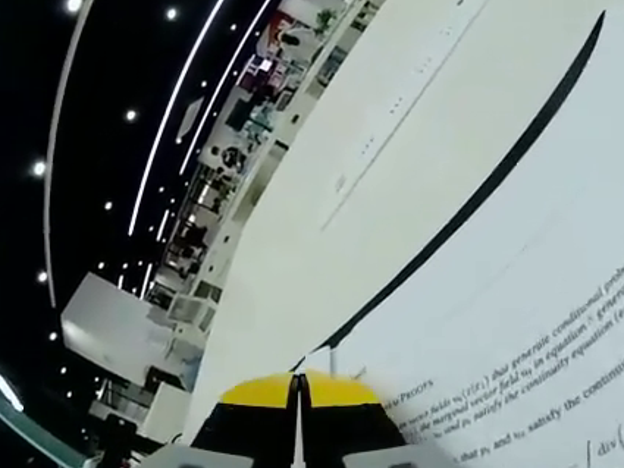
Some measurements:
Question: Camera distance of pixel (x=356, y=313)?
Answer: Approximately 0.150 metres.

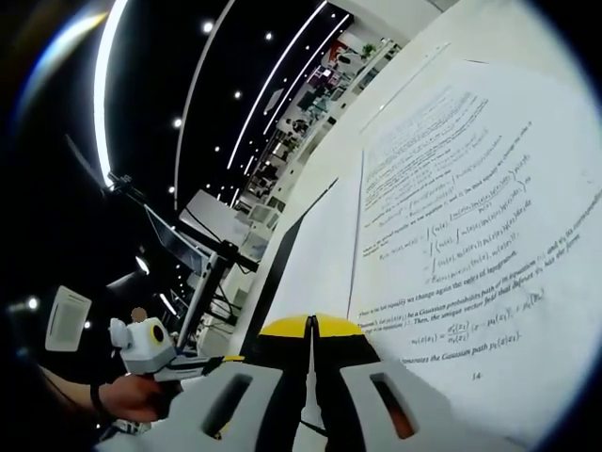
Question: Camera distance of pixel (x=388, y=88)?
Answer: Approximately 0.355 metres.

